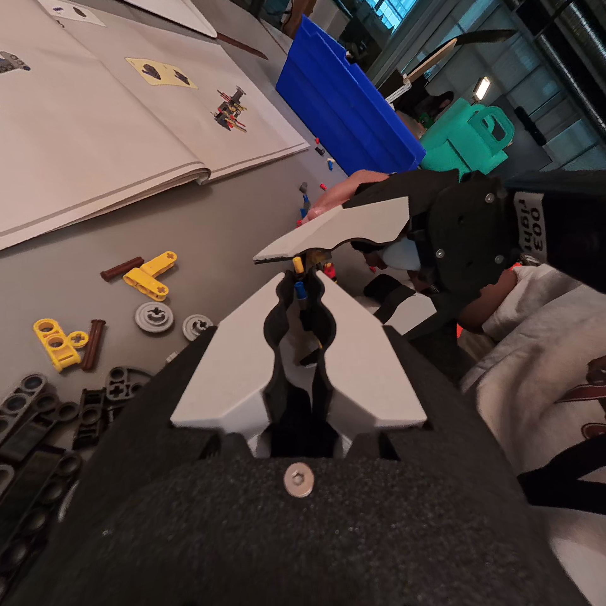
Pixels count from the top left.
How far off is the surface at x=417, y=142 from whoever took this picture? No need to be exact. approx. 56 centimetres
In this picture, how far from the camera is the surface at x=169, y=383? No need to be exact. approx. 7 centimetres
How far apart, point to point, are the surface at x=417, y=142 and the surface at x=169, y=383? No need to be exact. approx. 68 centimetres
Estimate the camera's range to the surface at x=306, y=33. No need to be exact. approx. 39 centimetres
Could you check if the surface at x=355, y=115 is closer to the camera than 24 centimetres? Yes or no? no
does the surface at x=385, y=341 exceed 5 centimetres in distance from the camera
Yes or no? yes
